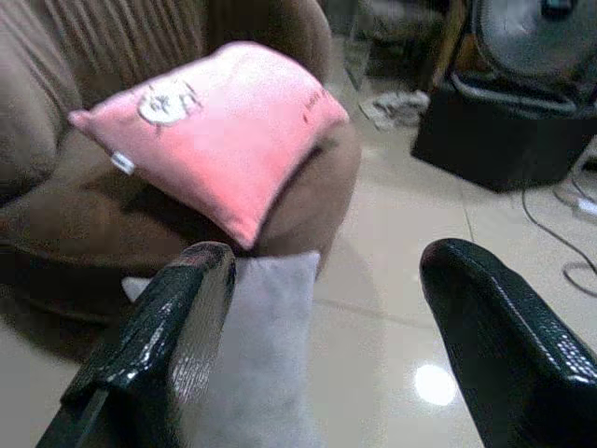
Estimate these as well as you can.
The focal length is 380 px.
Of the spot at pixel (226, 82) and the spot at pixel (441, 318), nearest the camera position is the spot at pixel (441, 318).
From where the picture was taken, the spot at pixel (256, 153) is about 0.528 m away.
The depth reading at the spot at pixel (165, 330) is 0.062 m.
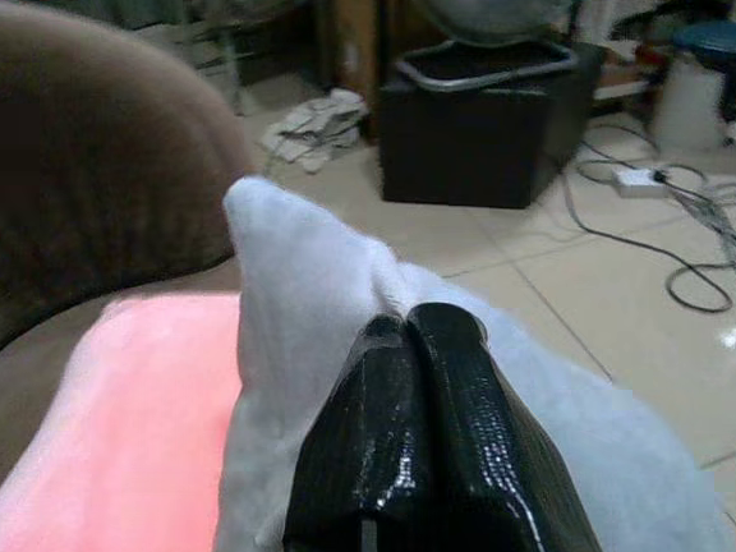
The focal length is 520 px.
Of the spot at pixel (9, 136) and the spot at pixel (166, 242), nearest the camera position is the spot at pixel (9, 136).
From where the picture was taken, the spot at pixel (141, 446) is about 0.275 m away.
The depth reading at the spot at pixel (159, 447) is 0.274 m.
